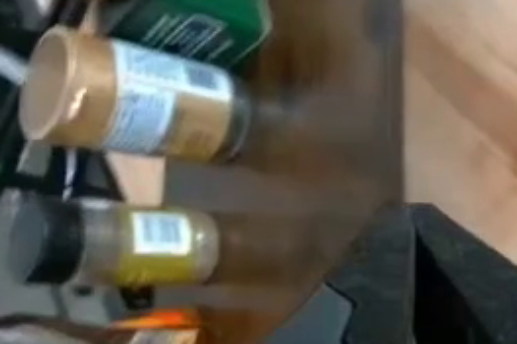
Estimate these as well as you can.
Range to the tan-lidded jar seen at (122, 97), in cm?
31.2 centimetres

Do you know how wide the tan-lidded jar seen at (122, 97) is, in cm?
5.3 centimetres

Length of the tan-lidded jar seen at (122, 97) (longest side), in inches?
4.7 inches

